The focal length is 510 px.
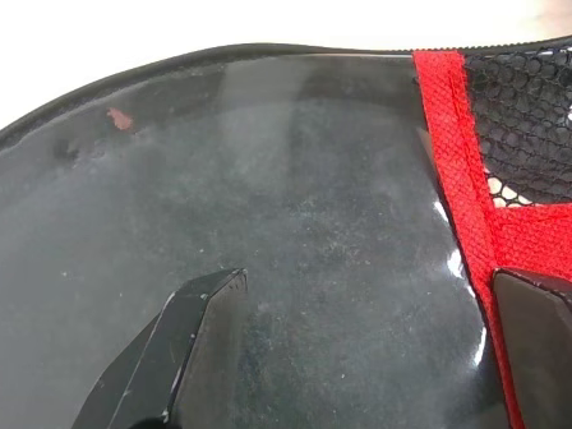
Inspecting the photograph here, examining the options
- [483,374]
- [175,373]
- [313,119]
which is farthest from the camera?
[313,119]

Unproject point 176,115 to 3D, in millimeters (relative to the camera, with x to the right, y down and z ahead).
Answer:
(-29, -27, 141)

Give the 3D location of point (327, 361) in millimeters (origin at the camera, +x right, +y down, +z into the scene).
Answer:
(9, 32, 106)

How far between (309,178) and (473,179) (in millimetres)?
40

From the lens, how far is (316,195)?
0.125 meters

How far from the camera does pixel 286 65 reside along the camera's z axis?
14.3 centimetres

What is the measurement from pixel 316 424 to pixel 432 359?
0.092 ft

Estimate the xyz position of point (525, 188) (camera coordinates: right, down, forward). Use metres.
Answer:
(0.055, -0.006, 0.113)

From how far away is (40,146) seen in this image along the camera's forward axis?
0.134 meters

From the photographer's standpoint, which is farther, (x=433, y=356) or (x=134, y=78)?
(x=134, y=78)

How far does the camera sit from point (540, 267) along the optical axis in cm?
10.4

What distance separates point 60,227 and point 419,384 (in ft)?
0.304

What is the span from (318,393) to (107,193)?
0.073 m

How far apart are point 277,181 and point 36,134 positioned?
6.3 cm

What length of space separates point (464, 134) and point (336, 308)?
2.03 inches

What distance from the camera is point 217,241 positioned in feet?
0.400

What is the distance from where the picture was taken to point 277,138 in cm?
13.4

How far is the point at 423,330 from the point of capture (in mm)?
106

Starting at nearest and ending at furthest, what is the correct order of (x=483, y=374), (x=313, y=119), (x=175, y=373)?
1. (x=175, y=373)
2. (x=483, y=374)
3. (x=313, y=119)

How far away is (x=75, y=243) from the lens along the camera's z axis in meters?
0.126

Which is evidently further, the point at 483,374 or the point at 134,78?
the point at 134,78

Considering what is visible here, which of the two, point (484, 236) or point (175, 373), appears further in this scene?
point (484, 236)

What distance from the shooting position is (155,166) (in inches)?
5.31
